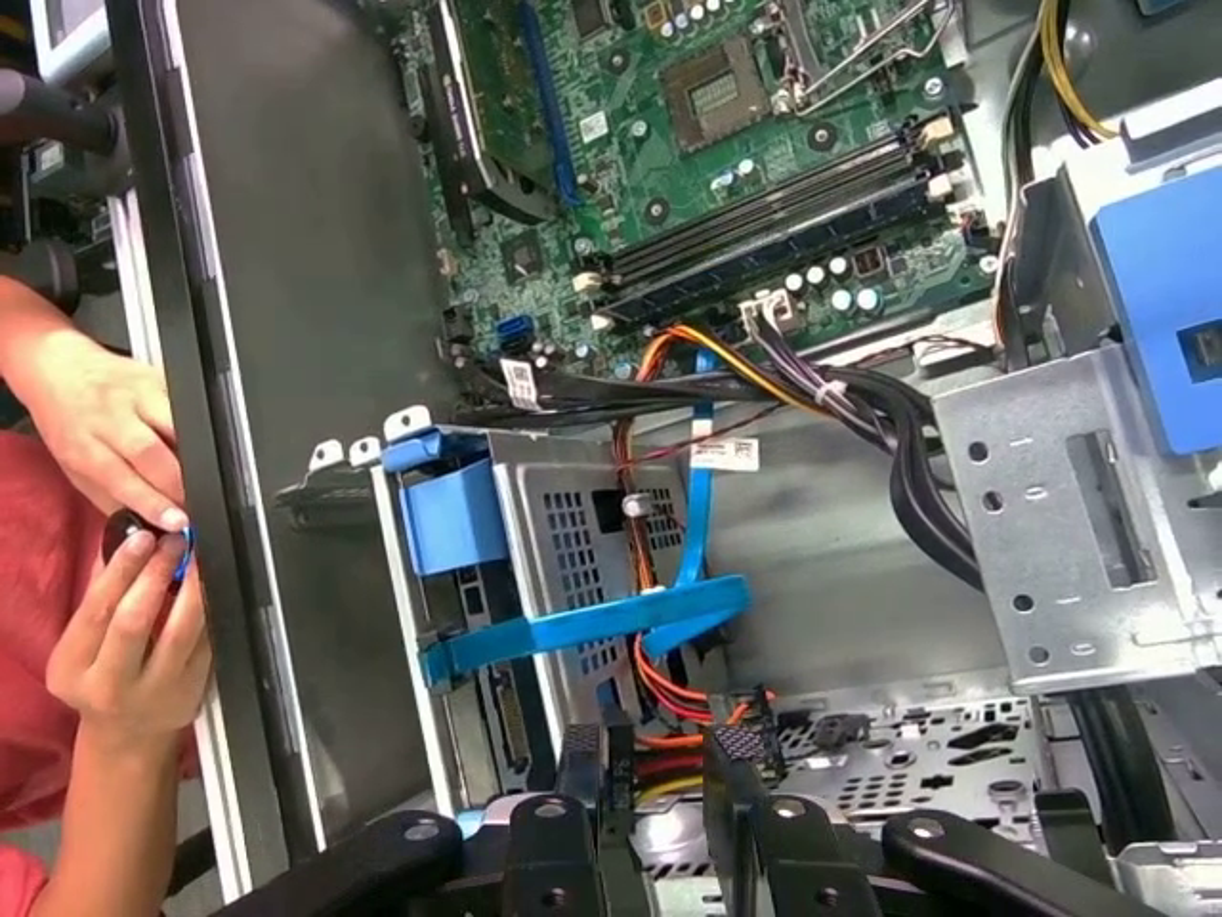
Q1. How wide is the blue block @ [451, 514], so I know how far to open the claw? Measure in cm. A rough figure will do. Tell me briefly.
A1. About 3 cm, judging by the image.

